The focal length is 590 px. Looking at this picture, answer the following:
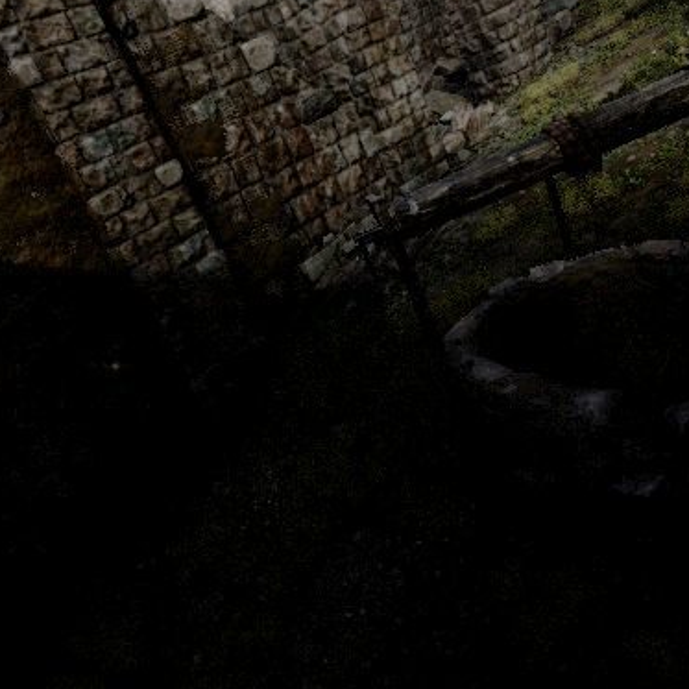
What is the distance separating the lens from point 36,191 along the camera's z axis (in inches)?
263

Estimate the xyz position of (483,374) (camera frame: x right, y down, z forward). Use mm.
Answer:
(841, 190, 3807)

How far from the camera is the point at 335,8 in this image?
959cm

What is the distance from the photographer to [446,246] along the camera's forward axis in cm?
865

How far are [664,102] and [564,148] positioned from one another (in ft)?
1.97

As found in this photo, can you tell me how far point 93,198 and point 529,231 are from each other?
209 inches

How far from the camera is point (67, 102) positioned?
6.63 m

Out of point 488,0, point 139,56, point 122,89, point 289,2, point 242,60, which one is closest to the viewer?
point 122,89

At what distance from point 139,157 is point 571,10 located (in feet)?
41.1

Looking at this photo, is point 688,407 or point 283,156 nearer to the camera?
point 688,407

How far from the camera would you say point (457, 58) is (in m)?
19.6

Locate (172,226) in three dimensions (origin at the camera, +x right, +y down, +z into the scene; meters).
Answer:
(-2.29, -1.54, 7.58)

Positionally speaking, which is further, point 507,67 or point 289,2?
point 507,67

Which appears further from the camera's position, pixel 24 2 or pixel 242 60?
pixel 242 60

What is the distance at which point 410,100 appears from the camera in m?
10.7

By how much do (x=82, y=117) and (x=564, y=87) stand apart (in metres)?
8.40

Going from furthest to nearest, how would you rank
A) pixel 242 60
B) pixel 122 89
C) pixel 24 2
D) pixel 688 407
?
pixel 242 60, pixel 122 89, pixel 24 2, pixel 688 407

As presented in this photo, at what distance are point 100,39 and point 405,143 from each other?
549 cm

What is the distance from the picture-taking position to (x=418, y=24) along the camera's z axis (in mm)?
18766

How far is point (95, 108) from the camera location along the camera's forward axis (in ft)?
22.5

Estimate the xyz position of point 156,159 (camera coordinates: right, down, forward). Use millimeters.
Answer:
(-2464, -2378, 7400)

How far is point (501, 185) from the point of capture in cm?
361

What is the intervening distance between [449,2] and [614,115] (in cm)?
1145
